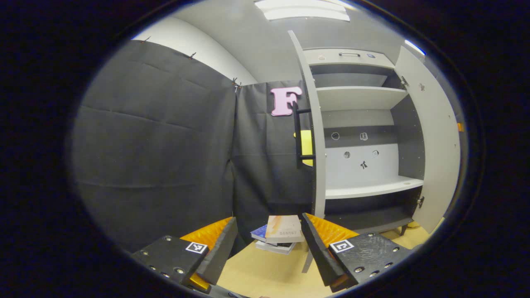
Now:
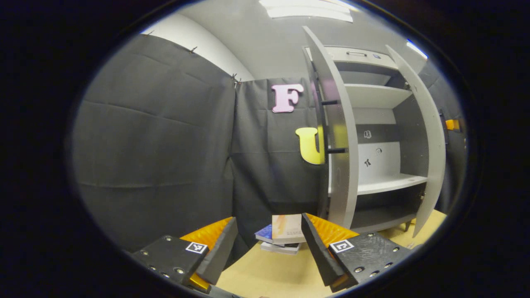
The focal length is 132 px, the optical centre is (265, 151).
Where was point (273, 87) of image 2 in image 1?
[272, 90]
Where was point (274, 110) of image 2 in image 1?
[273, 113]
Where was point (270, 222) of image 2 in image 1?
[266, 222]
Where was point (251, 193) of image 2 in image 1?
[251, 194]
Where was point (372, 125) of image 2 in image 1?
[370, 126]
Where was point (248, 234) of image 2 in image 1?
[247, 233]
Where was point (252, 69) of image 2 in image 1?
[254, 72]
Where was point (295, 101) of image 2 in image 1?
[293, 104]
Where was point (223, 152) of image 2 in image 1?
[224, 154]
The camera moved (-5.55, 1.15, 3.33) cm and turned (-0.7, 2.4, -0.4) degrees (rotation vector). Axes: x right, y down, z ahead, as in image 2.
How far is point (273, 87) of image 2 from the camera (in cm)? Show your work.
Same point in image 1: (272, 90)
Lens distortion: too large to triangulate
Depth by eye: about 116.4 cm
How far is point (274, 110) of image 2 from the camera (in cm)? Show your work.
Same point in image 1: (273, 113)
Lens distortion: too large to triangulate
Depth by eye: about 112.1 cm
